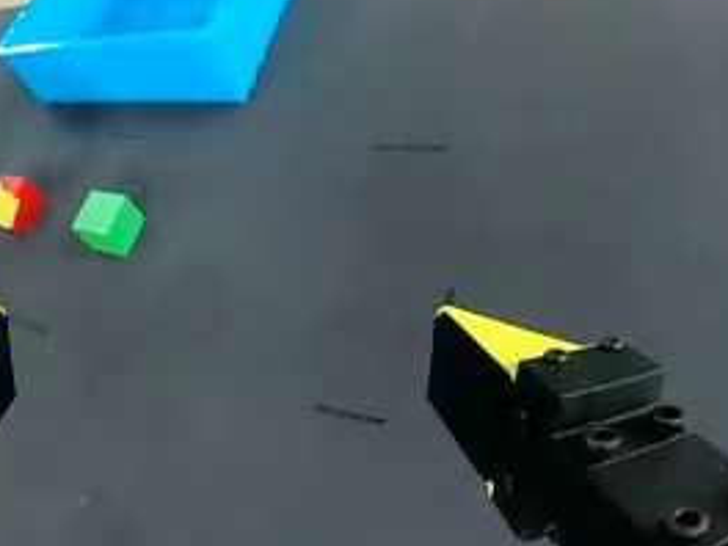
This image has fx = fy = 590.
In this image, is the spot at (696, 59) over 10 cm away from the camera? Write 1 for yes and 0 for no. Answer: 1
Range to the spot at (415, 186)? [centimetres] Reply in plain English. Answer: I'd say 33.1 cm.
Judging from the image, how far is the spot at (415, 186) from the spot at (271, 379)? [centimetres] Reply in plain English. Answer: Around 13.3 cm.
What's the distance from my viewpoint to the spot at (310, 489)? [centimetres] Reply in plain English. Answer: That's 26.7 cm.
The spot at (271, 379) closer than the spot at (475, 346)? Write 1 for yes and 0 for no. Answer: 0
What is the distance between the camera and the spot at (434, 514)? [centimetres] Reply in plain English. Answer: I'd estimate 25.0 cm.
